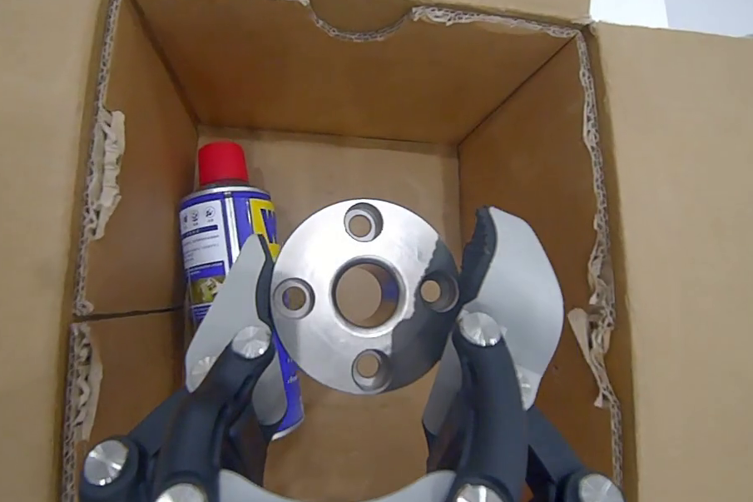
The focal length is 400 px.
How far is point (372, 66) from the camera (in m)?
0.233
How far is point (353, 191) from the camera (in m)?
0.325
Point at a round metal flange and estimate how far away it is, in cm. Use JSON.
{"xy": [378, 353], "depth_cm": 10.7}
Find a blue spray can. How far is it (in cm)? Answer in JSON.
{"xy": [226, 210], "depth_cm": 24.6}
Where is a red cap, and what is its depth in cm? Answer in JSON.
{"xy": [223, 161], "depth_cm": 26.9}
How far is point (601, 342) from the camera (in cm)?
17.7
